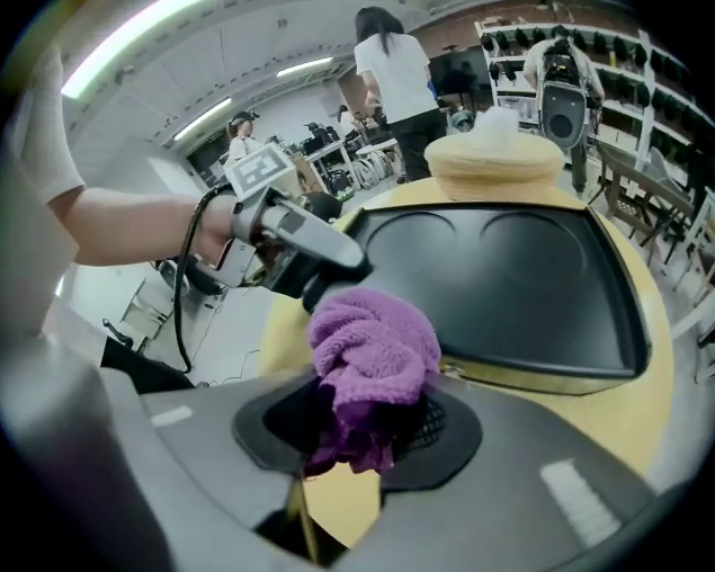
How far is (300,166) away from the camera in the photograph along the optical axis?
1.916m

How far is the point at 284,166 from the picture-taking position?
15.6cm

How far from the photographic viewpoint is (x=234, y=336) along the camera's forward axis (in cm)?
164.7

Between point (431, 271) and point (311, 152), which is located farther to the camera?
point (311, 152)

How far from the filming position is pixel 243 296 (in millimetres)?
2005

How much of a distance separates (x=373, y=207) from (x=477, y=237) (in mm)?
291

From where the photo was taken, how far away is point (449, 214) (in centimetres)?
14.2

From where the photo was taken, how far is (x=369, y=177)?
2301 millimetres

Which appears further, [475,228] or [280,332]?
[280,332]

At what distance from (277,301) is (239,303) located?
7.138ft

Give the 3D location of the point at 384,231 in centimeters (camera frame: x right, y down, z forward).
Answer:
(2.8, -5.7, 16.9)

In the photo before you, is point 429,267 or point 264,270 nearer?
point 429,267

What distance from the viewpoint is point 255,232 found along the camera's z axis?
0.155 metres

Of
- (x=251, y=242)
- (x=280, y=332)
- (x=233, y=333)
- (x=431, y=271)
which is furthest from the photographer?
(x=233, y=333)

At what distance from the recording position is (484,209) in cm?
12.8

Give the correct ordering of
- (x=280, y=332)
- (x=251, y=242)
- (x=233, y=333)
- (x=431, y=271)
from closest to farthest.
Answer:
(x=431, y=271), (x=251, y=242), (x=280, y=332), (x=233, y=333)

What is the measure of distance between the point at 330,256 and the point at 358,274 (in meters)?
0.028

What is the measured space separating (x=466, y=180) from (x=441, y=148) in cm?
7.2

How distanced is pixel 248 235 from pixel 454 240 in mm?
193

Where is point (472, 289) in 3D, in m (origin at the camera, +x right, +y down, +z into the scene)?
(0.076, 0.003, 0.099)

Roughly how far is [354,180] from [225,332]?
2.870m

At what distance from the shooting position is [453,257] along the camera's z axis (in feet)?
0.388

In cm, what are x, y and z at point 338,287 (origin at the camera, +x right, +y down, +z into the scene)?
(-1.7, 0.1, 14.6)
